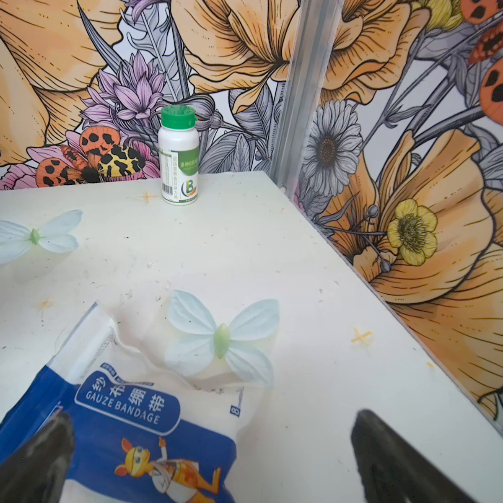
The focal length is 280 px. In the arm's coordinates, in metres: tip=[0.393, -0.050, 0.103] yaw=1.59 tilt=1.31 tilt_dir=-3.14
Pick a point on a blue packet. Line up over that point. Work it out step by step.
Blue packet: pixel (157, 430)
Where the gripper would land: (209, 478)
Error right in the picture ≈ -0.028 m
Error up in the picture ≈ 0.020 m
Picture right, in the arm's axes = (cos(yaw), sin(yaw)) = (cos(1.59), sin(1.59)) = (-0.019, 1.000)
Picture up, in the arm's axes = (-sin(yaw), cos(yaw)) = (-1.000, -0.019)
Move = error right * picture right + error up * picture up = -0.028 * (-0.019, 1.000) + 0.020 * (-1.000, -0.019) = (-0.019, -0.028) m
New position = tip + move = (0.393, -0.050) + (-0.019, -0.028) = (0.374, -0.078) m
Distance to move = sqrt((-0.019)^2 + (-0.028)^2) = 0.034 m
Lined up before the move (within 0.02 m)? 0.034 >= 0.02, so no
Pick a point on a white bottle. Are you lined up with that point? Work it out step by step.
White bottle: pixel (177, 131)
Where the gripper would land: (209, 478)
Error right in the picture ≈ -0.045 m
Error up in the picture ≈ 0.304 m
Picture right, in the arm's axes = (cos(yaw), sin(yaw)) = (cos(1.59), sin(1.59)) = (-0.019, 1.000)
Picture up, in the arm's axes = (-sin(yaw), cos(yaw)) = (-1.000, -0.019)
Move = error right * picture right + error up * picture up = -0.045 * (-0.019, 1.000) + 0.304 * (-1.000, -0.019) = (-0.303, -0.051) m
New position = tip + move = (0.393, -0.050) + (-0.303, -0.051) = (0.090, -0.101) m
Distance to move = sqrt((-0.303)^2 + (-0.051)^2) = 0.307 m
Lined up (within 0.02 m)? 0.307 >= 0.02, so no
